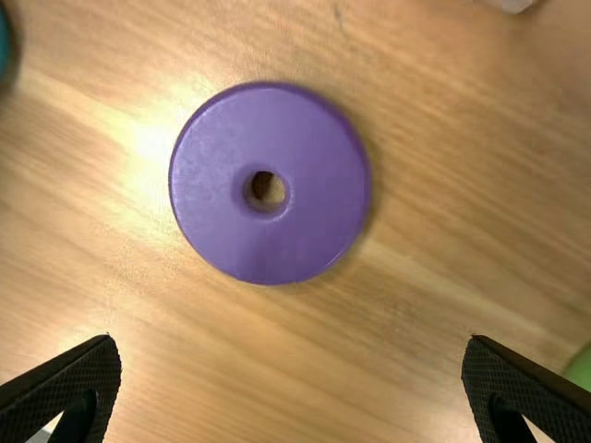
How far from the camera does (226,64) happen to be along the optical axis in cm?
13.9

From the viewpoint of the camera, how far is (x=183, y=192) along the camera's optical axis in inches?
5.37

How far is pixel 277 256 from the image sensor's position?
0.455ft

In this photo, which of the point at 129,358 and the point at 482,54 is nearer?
the point at 482,54

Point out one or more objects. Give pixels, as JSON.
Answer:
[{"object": "whole purple ring", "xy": [217, 222]}]

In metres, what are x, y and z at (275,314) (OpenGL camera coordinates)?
(-0.006, -0.042, -0.166)

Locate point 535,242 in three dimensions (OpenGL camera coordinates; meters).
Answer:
(0.099, -0.008, -0.143)

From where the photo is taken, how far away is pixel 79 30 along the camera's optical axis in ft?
0.47

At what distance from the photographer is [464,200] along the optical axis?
14.2 centimetres

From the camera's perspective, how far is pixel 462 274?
0.492 feet

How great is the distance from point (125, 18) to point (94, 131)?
0.05 meters

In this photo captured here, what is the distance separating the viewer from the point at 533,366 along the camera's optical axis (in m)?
0.07

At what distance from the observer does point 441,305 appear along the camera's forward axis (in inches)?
6.10

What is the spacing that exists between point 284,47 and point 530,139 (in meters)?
0.10

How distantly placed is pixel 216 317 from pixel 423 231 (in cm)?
10.1

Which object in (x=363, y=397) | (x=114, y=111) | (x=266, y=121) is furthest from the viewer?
(x=363, y=397)

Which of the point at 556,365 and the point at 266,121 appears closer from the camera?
the point at 266,121

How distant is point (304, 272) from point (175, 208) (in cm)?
5.6
